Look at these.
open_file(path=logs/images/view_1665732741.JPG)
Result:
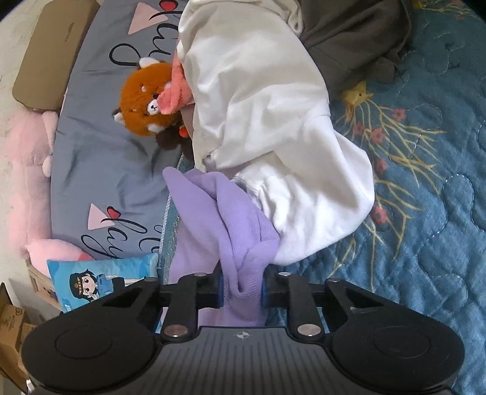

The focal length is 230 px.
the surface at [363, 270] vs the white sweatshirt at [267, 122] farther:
The white sweatshirt at [267, 122]
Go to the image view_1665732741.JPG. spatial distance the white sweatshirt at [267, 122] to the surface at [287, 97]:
26 mm
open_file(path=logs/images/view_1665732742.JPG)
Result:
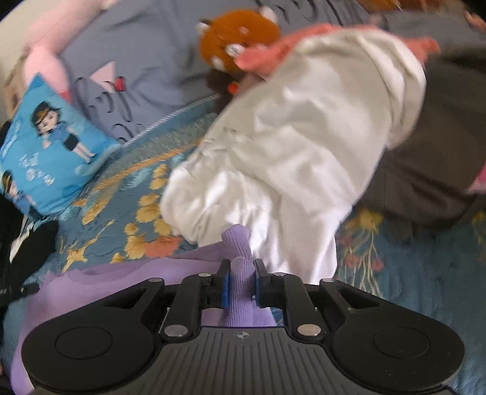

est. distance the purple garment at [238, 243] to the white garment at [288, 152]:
108 mm
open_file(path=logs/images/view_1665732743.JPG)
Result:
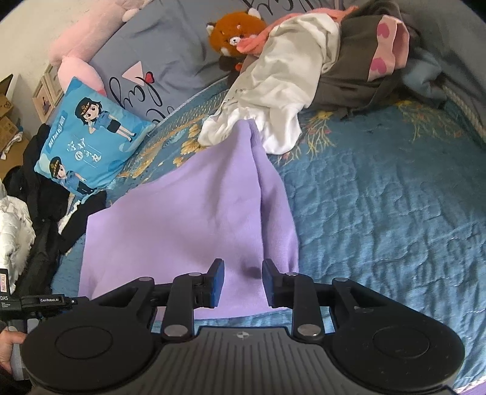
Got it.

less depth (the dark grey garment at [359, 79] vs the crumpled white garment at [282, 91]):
The dark grey garment
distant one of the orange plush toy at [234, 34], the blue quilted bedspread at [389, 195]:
The orange plush toy
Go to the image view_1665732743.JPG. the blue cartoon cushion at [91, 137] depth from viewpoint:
647 mm
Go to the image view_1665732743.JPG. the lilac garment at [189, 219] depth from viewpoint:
261 mm
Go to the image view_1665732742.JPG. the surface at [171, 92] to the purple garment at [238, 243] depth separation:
368 mm
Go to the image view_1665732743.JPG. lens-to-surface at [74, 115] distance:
604 mm
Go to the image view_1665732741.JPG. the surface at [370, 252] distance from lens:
120 mm
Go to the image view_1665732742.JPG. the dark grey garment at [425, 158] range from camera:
132 mm
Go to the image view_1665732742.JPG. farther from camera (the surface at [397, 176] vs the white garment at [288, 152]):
The white garment at [288, 152]
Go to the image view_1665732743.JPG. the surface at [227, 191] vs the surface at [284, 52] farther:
The surface at [284, 52]
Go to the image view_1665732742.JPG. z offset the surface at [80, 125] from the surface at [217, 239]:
302 mm
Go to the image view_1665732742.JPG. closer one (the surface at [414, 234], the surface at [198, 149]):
The surface at [414, 234]
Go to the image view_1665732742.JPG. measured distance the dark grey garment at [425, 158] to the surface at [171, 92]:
574 mm
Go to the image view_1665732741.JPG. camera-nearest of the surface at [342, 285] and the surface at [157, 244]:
The surface at [342, 285]
